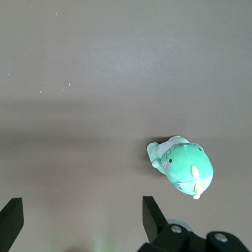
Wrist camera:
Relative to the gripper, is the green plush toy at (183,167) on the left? No
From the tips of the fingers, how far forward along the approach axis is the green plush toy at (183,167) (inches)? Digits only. 9.8
